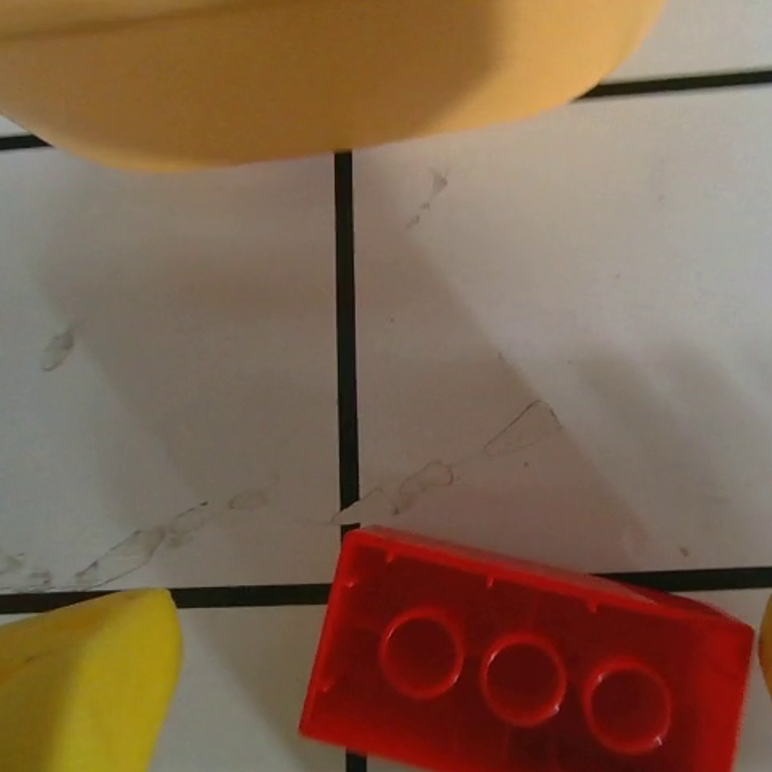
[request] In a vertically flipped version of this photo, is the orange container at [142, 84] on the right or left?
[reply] Left
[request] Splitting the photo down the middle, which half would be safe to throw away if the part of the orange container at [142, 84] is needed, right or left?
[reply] Right
